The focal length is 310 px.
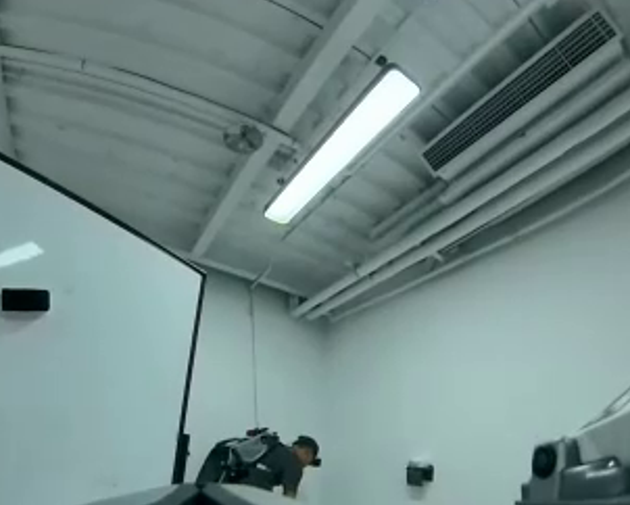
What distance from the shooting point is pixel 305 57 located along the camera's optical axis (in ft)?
4.934

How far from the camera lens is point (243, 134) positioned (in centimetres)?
147.7

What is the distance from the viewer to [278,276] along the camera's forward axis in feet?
9.724

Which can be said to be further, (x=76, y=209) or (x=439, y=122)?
(x=439, y=122)

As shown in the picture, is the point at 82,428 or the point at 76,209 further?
the point at 76,209

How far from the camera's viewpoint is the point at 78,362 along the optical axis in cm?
51.9

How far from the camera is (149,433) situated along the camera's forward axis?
2.009 ft

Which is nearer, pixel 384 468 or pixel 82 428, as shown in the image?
pixel 82 428

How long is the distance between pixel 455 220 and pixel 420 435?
4.548 ft

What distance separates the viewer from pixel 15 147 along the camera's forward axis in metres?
1.512

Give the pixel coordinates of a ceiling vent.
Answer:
[539, 99]

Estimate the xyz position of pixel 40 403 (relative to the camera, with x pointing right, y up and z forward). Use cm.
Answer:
(-52.7, -28.1, 40.9)

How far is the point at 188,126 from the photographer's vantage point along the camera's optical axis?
1.742 m

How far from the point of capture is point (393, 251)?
7.518 ft

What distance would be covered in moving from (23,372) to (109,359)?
209 millimetres

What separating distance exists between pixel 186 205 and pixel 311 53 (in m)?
1.367

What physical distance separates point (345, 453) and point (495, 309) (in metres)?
1.539

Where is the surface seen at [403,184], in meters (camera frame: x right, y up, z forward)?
(0.593, 0.454, 2.249)
